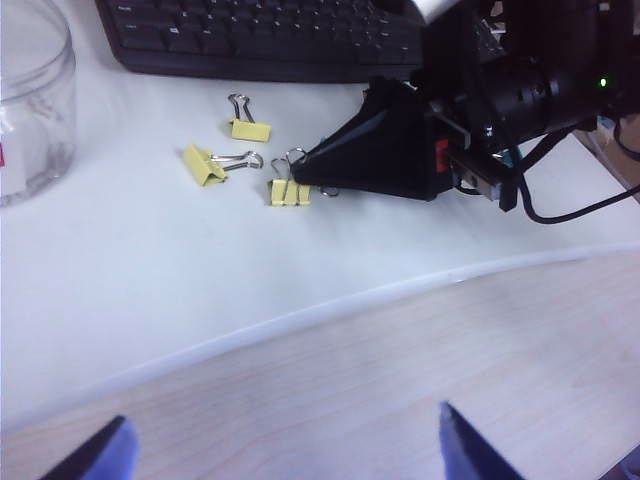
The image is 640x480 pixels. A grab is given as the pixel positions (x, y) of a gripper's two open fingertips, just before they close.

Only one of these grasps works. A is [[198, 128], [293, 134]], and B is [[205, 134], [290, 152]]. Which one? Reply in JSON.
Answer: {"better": "A", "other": "slips"}

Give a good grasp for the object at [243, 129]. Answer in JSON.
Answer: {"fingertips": [[206, 123], [289, 144]]}

